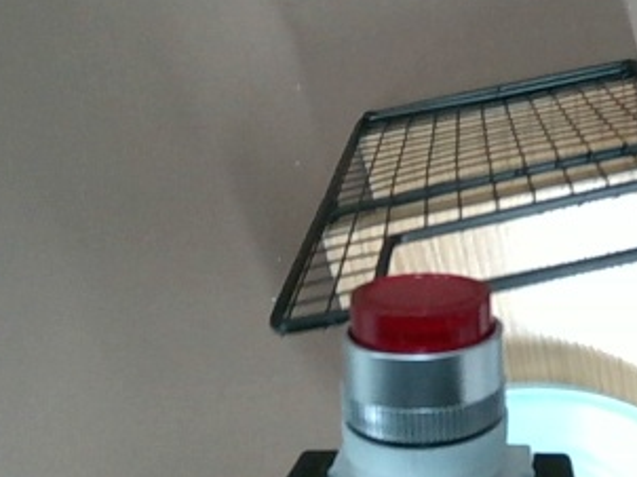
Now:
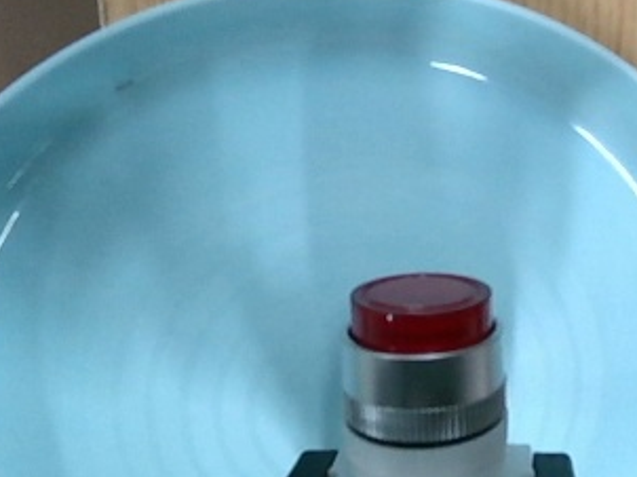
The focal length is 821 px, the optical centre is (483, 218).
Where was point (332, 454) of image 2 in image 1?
on the gripper
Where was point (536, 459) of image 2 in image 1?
on the gripper
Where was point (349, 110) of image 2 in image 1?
hidden
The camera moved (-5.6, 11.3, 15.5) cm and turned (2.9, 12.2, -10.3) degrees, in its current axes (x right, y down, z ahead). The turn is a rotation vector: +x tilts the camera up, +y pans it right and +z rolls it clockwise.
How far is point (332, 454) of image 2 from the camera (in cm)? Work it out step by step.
In image 1: it moves with the camera, so can't triangulate
Depth: about 15.8 cm
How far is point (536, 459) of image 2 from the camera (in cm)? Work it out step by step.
In image 1: it moves with the camera, so can't triangulate
Depth: about 15.7 cm
